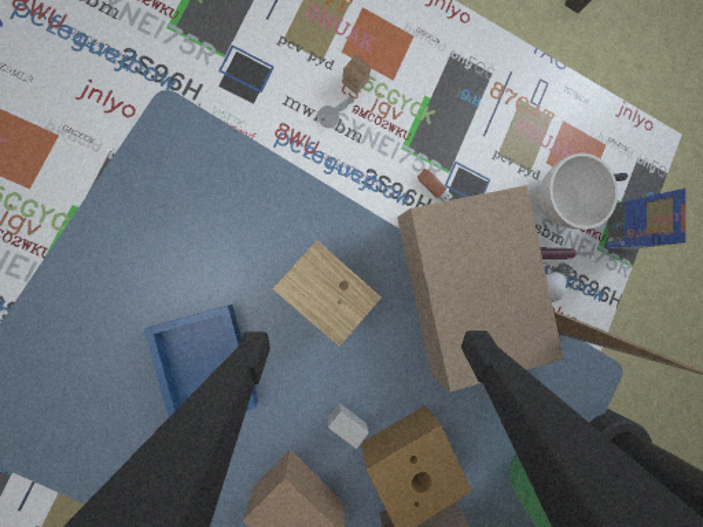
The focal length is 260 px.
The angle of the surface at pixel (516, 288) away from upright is 90°.
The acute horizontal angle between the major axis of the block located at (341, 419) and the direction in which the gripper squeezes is 39°.
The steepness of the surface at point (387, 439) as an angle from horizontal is 90°.
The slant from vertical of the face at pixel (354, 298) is 90°.
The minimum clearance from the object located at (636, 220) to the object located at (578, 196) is 0.032m.
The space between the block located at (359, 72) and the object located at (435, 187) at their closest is 0.123m.
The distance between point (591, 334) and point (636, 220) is 0.176m.
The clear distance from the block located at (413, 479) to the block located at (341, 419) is 0.009m.
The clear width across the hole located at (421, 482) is 0.022m.
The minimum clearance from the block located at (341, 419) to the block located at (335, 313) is 0.090m.
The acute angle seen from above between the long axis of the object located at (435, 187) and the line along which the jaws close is 42°.
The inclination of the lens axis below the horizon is 83°.
